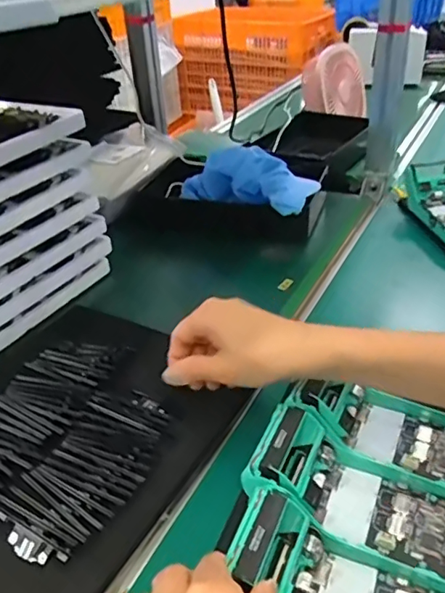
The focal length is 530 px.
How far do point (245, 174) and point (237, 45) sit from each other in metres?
2.124

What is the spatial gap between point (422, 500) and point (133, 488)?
21.1cm

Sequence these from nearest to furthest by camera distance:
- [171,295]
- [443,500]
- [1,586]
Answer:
[1,586]
[443,500]
[171,295]

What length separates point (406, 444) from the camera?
0.427m

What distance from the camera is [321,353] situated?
1.231ft

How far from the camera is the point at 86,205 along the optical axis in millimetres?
640

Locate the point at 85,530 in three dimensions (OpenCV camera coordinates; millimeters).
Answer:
(-92, 156, 355)

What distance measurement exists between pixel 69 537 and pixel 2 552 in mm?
46

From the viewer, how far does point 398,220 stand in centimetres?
80.6

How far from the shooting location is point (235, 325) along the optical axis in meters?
0.412

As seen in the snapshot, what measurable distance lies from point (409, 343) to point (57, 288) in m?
0.418

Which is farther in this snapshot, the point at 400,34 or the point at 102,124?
the point at 102,124

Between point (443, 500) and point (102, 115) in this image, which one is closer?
point (443, 500)

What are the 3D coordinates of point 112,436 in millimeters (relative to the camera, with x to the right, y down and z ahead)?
(-87, 112, 426)

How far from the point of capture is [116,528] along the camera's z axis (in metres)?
0.361

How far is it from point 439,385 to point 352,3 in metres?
2.327

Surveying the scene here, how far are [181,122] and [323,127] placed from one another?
67.00 inches

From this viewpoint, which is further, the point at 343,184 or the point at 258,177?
the point at 343,184

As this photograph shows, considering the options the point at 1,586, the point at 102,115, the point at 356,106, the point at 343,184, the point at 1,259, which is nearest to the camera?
the point at 1,586

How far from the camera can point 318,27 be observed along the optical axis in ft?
7.979

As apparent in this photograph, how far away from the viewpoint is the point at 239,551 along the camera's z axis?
304 millimetres

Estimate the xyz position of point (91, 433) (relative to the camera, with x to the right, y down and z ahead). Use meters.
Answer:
(-0.105, 0.110, 0.430)

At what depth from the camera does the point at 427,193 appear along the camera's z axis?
0.790 metres
